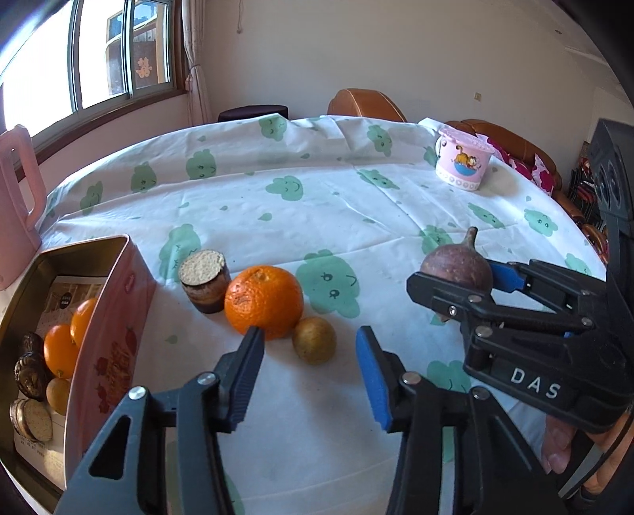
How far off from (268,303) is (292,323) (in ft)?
0.062

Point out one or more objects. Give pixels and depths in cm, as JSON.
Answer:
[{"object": "pink tin box", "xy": [115, 317], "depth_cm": 10.9}, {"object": "small brown-green fruit", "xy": [314, 340], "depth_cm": 12.2}, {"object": "large orange", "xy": [264, 301], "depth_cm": 12.5}]

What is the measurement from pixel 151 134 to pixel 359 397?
196.6 cm

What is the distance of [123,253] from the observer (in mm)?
124

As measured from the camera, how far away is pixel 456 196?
0.309 m

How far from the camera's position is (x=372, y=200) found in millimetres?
264

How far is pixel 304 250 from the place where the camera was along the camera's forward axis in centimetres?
19.9

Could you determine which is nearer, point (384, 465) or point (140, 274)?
point (384, 465)

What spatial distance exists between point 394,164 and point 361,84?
86.05 inches

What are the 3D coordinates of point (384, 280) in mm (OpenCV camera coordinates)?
(57, 7, 180)

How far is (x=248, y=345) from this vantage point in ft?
0.309

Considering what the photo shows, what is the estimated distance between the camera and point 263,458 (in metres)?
0.093

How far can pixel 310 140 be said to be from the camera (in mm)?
322

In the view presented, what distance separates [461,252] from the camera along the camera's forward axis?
0.121m

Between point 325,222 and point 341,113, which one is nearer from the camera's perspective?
point 325,222

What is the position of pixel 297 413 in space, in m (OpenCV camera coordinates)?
(-0.007, 0.075, 0.112)

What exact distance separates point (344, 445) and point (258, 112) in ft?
6.681
